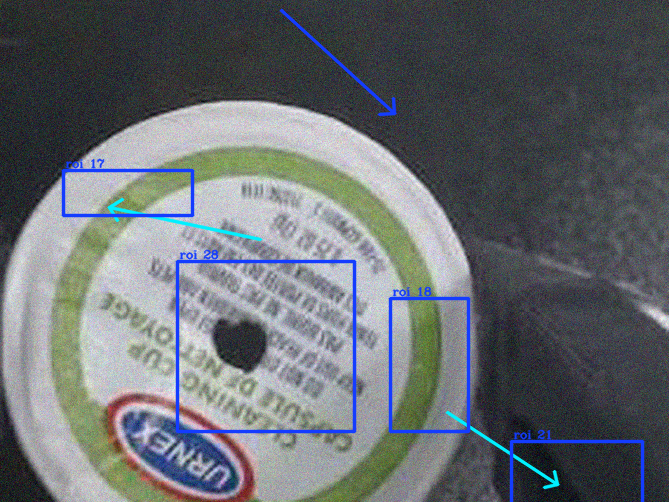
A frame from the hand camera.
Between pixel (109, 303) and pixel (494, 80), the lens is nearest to pixel (109, 303).
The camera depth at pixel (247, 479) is 5 inches.
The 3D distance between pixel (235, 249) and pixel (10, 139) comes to 6 inches.
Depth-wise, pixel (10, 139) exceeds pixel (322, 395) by 5 inches.
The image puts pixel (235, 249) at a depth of 5 inches.
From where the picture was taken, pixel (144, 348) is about 5 inches away.
